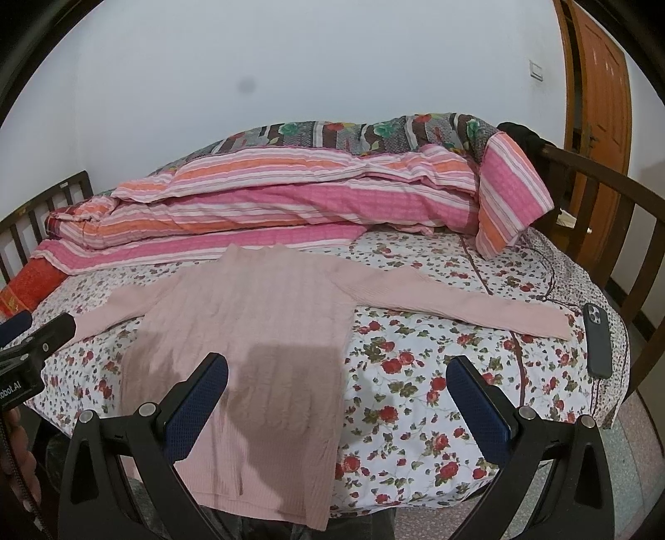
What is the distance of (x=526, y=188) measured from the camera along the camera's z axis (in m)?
0.419

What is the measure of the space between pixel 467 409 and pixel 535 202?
1.783 ft

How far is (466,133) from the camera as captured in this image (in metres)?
0.532

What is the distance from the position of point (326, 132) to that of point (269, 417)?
70.7 centimetres

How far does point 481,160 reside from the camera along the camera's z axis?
1.684 ft

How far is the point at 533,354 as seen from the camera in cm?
28.5

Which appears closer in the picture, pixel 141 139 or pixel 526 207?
pixel 526 207

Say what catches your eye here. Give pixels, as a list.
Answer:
- case [599,341]

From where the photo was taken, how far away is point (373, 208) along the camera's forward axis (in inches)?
22.98

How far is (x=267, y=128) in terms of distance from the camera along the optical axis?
64.9 cm

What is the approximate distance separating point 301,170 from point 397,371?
495 mm

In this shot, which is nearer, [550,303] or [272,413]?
[272,413]

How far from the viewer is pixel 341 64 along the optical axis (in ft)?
1.873

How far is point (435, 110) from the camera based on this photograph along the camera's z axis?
0.636m

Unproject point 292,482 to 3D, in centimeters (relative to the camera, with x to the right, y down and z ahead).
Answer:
(-4.5, 20.4, 20.1)

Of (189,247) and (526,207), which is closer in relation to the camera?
(526,207)

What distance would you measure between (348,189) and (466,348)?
0.433 metres

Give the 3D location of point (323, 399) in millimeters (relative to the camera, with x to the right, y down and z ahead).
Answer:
(-15, 131, 268)
